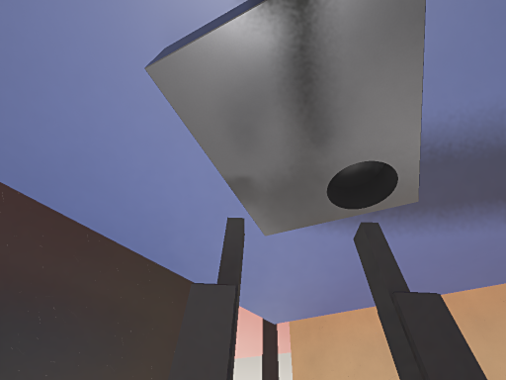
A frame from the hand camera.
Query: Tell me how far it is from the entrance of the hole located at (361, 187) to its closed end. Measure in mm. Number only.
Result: 26
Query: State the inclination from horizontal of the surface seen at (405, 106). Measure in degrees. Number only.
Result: 0
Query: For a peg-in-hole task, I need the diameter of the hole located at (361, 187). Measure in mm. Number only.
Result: 51
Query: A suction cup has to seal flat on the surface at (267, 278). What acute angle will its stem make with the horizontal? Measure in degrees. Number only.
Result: 90
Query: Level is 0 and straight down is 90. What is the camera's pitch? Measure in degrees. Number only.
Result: 45
